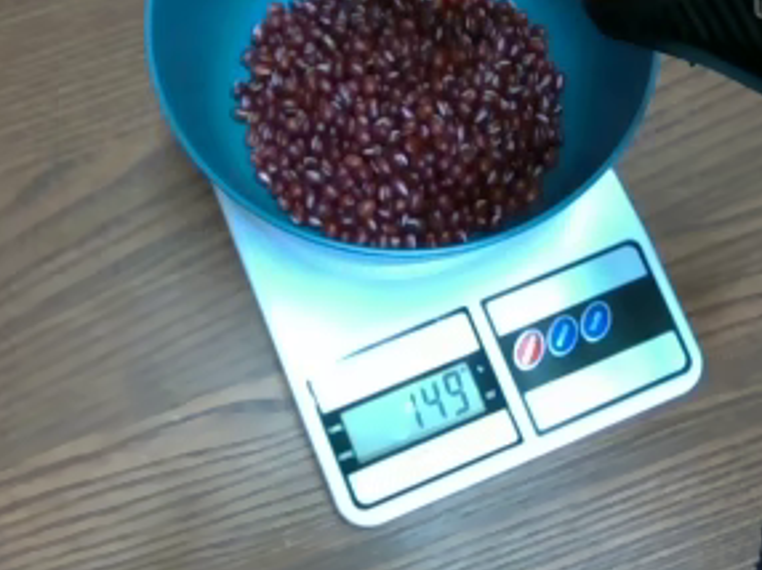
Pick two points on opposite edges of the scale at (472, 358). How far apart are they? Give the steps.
Actual size ≈ 15.2 cm
Opposite edges: (282, 366), (641, 223)
Size in pixels = √((641 - 282)² + (366 - 223)²) = 386 px
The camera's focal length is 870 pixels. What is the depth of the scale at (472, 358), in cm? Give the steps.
Distance = focal length × actual size / size in pixels = 870 × 15.2 / 386 = 34.3 cm
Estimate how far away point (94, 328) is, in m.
0.354
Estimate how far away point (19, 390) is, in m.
0.347
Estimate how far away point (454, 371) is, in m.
0.331
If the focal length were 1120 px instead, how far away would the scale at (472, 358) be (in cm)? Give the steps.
Distance = focal length × actual size / size in pixels = 1120 × 15.2 / 386 = 44.1 cm
